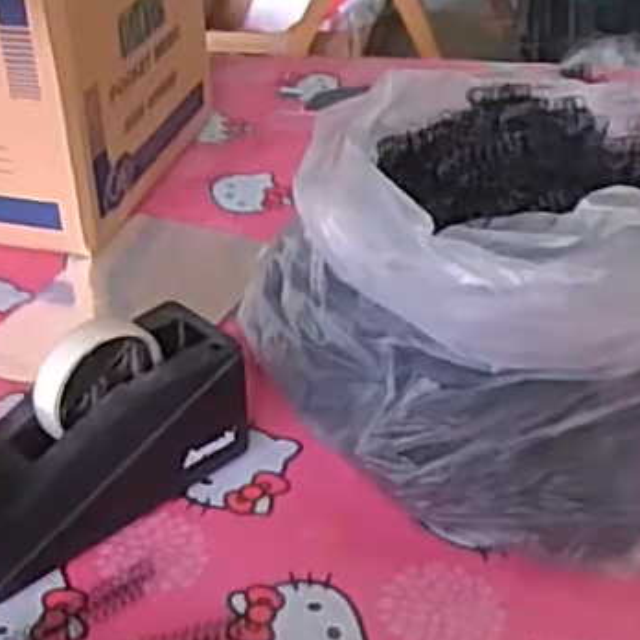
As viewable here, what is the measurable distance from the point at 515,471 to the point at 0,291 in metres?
0.498

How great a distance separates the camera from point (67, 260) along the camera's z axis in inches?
38.64

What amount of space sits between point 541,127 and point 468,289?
0.597 ft

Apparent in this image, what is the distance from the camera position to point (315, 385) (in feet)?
2.302

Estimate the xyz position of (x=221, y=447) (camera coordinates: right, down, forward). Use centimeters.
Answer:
(-6.6, 8.4, 72.2)

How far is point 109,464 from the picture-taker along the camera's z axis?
660 millimetres

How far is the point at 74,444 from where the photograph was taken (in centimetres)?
64.9

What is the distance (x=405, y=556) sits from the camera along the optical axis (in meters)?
0.675

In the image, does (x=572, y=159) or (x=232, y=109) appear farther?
(x=232, y=109)

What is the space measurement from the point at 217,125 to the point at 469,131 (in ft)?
1.832

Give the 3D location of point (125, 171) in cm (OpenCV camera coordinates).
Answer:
(-18.6, -14.2, 102.5)

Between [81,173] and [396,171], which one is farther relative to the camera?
[81,173]

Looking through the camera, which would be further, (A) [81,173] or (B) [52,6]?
(A) [81,173]

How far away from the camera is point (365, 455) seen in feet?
2.192

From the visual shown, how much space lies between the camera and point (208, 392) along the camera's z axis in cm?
69.3

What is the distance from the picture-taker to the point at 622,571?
661 millimetres

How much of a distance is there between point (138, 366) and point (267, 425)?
132mm

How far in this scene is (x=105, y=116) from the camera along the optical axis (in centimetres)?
96.4

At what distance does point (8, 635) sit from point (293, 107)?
2.583 feet

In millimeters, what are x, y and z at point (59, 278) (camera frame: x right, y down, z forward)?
(-235, -37, 962)

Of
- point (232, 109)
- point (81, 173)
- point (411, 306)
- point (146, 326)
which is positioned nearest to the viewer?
point (411, 306)

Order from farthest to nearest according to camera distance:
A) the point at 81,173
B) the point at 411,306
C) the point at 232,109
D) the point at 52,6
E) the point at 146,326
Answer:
the point at 232,109 → the point at 81,173 → the point at 52,6 → the point at 146,326 → the point at 411,306

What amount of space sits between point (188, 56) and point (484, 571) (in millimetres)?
675
